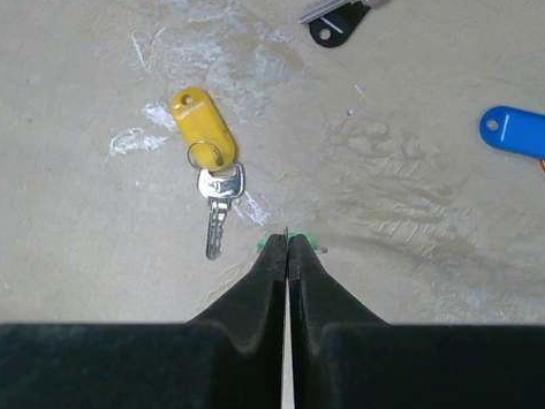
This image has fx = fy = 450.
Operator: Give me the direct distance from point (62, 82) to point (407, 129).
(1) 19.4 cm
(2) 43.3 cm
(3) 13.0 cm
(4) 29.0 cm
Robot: (1) 19.4 cm
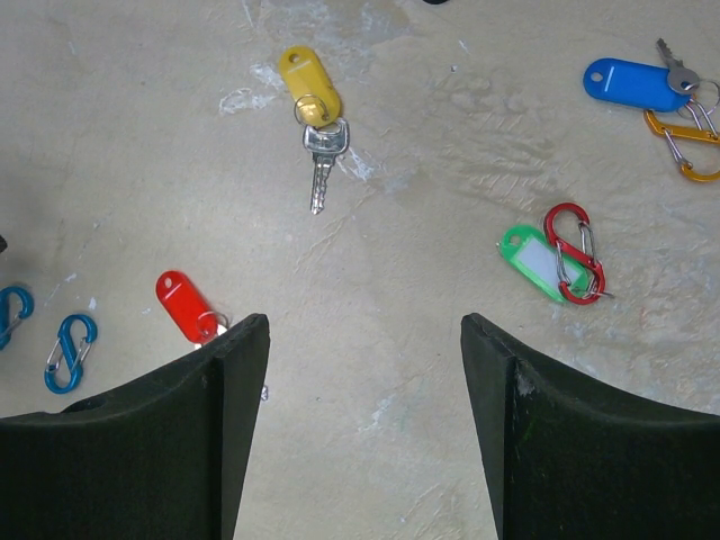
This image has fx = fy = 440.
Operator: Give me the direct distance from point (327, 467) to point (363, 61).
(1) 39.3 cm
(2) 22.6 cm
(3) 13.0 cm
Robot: (2) 22.6 cm
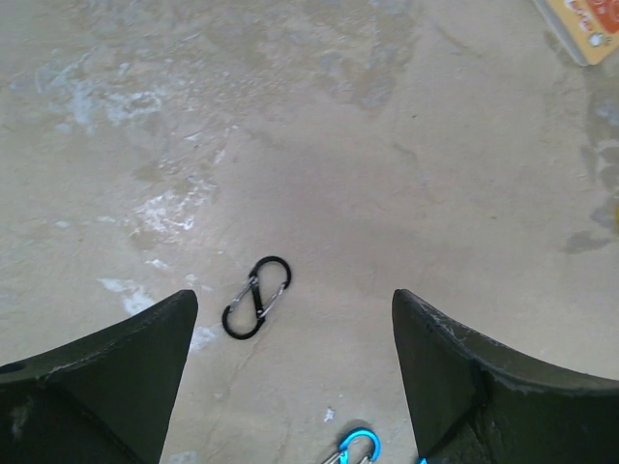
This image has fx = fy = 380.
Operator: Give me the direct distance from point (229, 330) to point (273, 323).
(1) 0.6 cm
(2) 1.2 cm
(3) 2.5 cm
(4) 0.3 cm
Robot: (3) 2.5 cm
